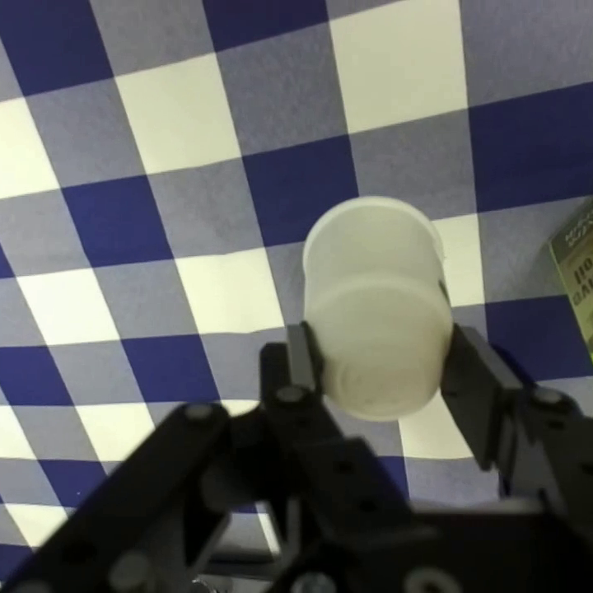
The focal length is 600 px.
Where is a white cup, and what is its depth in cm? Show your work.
Location: (377, 314)
Edges: (305, 319), (446, 298)
Size in the image = √((446 - 305)² + (319 - 298)²) = 143 px
Physical size ≈ 3.7 cm
Depth = focal length · physical size / size in the image = 600 · 3.7 / 143 = 15.5 cm
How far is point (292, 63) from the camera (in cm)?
22.7
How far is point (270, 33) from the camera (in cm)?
22.4
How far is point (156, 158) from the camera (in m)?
0.259
